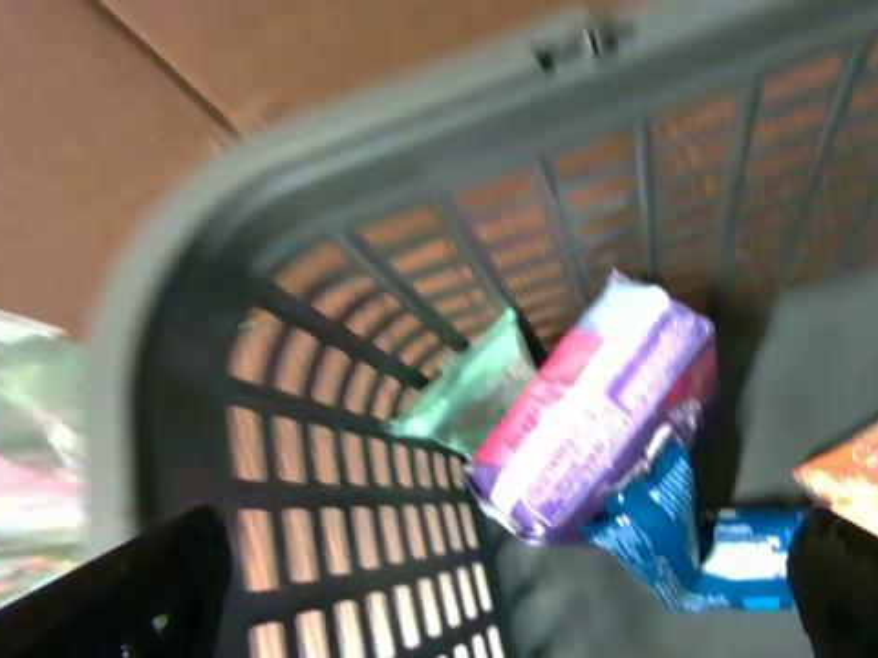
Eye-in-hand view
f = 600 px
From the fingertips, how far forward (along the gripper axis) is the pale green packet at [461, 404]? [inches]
7.2 inches

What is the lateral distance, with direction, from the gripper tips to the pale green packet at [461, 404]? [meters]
left by 0.022 meters

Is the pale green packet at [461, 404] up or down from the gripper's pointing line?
down

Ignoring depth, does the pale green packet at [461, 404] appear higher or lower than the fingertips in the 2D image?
higher

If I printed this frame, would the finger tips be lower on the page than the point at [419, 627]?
no

